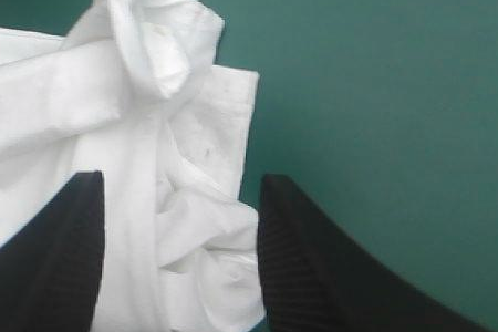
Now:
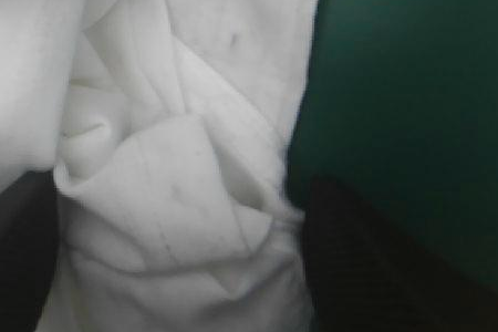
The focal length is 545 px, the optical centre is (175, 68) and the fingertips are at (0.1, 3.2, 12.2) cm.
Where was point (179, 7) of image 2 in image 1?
[180, 137]
